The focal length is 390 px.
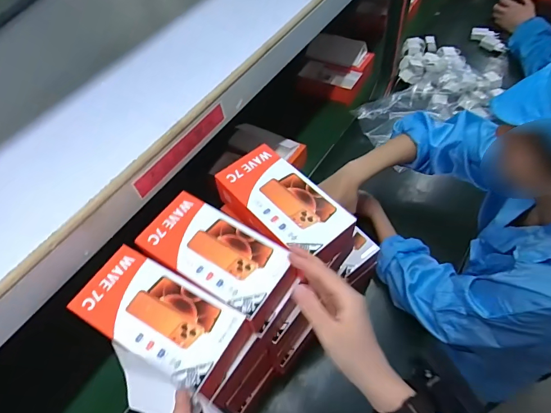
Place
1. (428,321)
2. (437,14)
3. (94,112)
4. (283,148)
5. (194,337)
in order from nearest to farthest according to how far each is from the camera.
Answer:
(194,337), (94,112), (428,321), (283,148), (437,14)

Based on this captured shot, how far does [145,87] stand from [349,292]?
428 mm

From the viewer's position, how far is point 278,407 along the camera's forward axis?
3.090 ft

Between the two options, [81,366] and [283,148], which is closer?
[81,366]

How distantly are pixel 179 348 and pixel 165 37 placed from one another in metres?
0.50

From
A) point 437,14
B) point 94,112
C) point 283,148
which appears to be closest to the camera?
point 94,112

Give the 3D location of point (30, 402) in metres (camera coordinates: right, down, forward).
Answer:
(-0.423, 0.338, 0.667)

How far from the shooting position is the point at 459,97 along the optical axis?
1.12m

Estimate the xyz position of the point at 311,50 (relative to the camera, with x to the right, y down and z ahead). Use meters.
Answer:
(0.114, -0.501, 1.238)

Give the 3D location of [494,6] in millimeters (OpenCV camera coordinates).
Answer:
(792, -725, 1398)

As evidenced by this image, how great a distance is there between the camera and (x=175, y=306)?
1.410ft

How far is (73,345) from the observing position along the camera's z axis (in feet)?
2.25

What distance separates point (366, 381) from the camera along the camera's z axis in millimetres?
372

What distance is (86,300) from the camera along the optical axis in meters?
0.43

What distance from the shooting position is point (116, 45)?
0.83 m

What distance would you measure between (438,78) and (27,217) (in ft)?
3.55

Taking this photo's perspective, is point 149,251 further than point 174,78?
No

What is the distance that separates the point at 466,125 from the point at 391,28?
44.3 cm

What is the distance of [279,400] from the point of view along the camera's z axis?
0.94 m

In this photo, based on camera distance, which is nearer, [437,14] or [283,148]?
[283,148]

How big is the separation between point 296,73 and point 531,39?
2.529ft

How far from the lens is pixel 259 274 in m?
0.45

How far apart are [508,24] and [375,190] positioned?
31.72 inches
